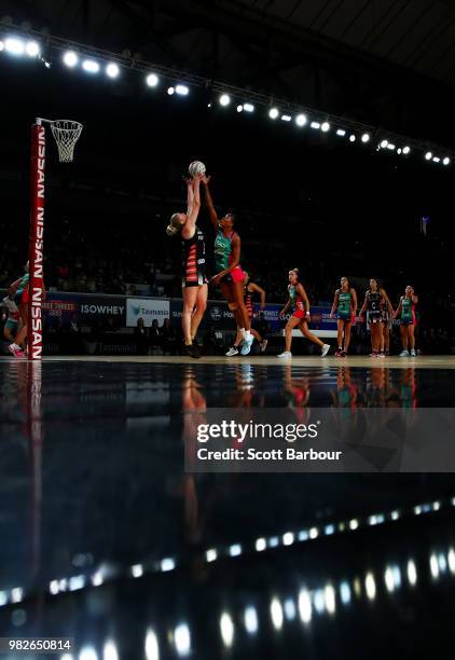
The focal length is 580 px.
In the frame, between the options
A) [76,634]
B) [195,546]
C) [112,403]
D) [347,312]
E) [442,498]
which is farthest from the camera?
[347,312]

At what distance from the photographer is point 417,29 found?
16750 millimetres

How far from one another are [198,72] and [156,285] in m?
6.64

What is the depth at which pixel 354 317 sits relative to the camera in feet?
39.7

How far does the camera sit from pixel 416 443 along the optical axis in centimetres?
97

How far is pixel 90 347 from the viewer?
48.2 ft

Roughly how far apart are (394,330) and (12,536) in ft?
77.6

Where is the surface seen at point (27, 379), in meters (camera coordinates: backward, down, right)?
(-3.03, 0.26, -1.05)

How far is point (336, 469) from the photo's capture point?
0.80 meters

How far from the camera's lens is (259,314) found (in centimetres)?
1803

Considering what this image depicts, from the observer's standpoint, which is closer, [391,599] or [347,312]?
[391,599]

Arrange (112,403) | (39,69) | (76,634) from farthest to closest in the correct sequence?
(39,69)
(112,403)
(76,634)

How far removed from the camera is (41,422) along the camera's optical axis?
4.33 ft

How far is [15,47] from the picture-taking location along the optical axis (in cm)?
1200

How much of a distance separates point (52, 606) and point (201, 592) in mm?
102

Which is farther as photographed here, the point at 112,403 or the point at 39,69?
the point at 39,69

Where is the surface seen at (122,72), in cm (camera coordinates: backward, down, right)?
(-1389, -617, -252)

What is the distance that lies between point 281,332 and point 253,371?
15001 mm

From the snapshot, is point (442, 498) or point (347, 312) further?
point (347, 312)

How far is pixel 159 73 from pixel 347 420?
1449 cm

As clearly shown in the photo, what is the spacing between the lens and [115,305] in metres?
15.7

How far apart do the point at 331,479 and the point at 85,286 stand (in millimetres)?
16135

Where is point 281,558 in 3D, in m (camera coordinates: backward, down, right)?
(-0.47, 0.18, 0.04)
